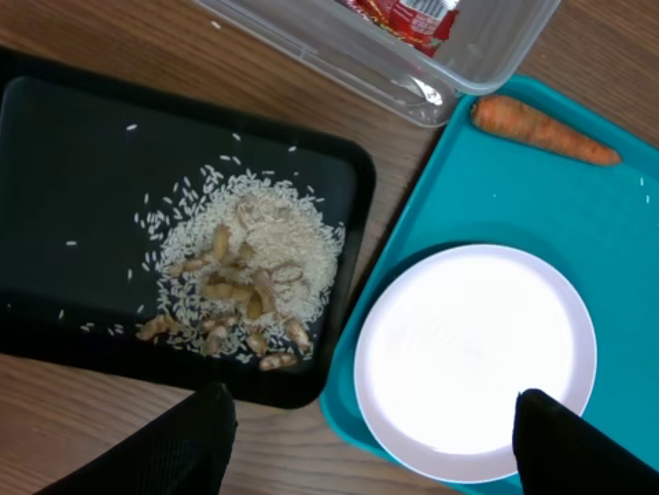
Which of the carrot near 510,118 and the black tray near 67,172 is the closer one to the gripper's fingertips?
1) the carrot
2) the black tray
1
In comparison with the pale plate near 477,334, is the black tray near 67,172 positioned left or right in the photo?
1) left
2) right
1
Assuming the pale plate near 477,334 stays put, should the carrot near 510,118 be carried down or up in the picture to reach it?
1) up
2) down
2
